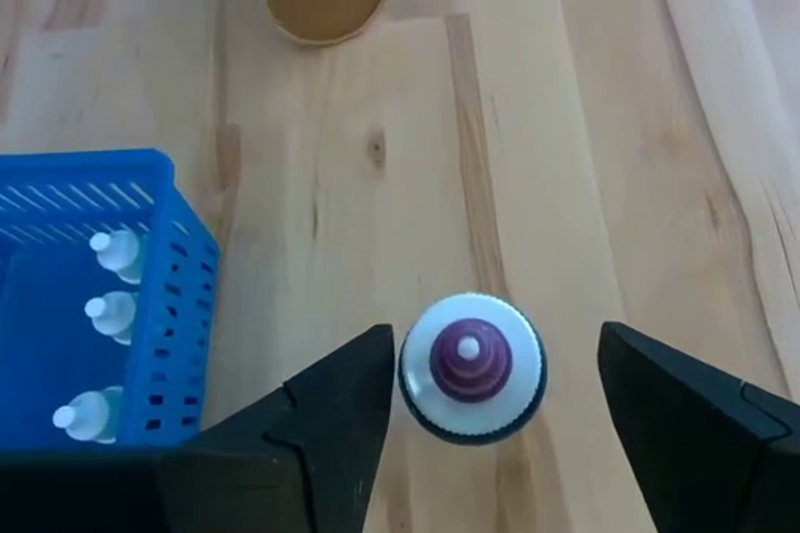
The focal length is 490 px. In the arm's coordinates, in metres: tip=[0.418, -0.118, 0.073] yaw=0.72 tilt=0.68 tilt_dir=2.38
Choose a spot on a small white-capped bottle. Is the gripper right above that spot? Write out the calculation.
Small white-capped bottle: pixel (120, 246)
Where the gripper would land: (509, 352)
Gap right in the image ≈ -0.124 m
Gap up in the image ≈ 0.039 m
Image right, in the arm's axes = (cos(yaw), sin(yaw)) = (cos(0.72), sin(0.72)) = (0.752, 0.659)
Image up, in the arm's axes = (-sin(yaw), cos(yaw)) = (-0.659, 0.752)
Move = gap right × image right + gap up × image up = -0.124 × (0.752, 0.659) + 0.039 × (-0.659, 0.752) = (-0.119, -0.052) m
Target = tip + move = (0.418, -0.118) + (-0.119, -0.052) = (0.299, -0.170) m
Distance to move = √((-0.119)² + (-0.052)²) = 0.130 m
Lined up (within 0.02 m)? 0.130 ≥ 0.02, so no
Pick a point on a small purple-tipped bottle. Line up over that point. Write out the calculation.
Small purple-tipped bottle: pixel (472, 366)
Where the gripper would land: (509, 352)
Gap right in the image ≈ -0.007 m
Gap up in the image ≈ -0.005 m
Image right, in the arm's axes = (cos(yaw), sin(yaw)) = (cos(0.72), sin(0.72)) = (0.752, 0.659)
Image up, in the arm's axes = (-sin(yaw), cos(yaw)) = (-0.659, 0.752)
Move = gap right × image right + gap up × image up = -0.007 × (0.752, 0.659) + (-0.005) × (-0.659, 0.752) = (-0.002, -0.008) m
Target = tip + move = (0.418, -0.118) + (-0.002, -0.008) = (0.416, -0.126) m
Distance to move = √((-0.002)² + (-0.008)²) = 0.008 m
Lined up to begin with (within 0.02 m)? 0.008 < 0.02, so yes
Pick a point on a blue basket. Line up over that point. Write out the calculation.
Blue basket: pixel (63, 196)
Where the gripper would land: (509, 352)
Gap right in the image ≈ -0.152 m
Gap up in the image ≈ 0.059 m
Image right, in the arm's axes = (cos(yaw), sin(yaw)) = (cos(0.72), sin(0.72)) = (0.752, 0.659)
Image up, in the arm's axes = (-sin(yaw), cos(yaw)) = (-0.659, 0.752)
Move = gap right × image right + gap up × image up = -0.152 × (0.752, 0.659) + 0.059 × (-0.659, 0.752) = (-0.153, -0.056) m
Target = tip + move = (0.418, -0.118) + (-0.153, -0.056) = (0.265, -0.174) m
Distance to move = √((-0.153)² + (-0.056)²) = 0.163 m
Lined up to begin with (within 0.02 m)? 0.163 ≥ 0.02, so no
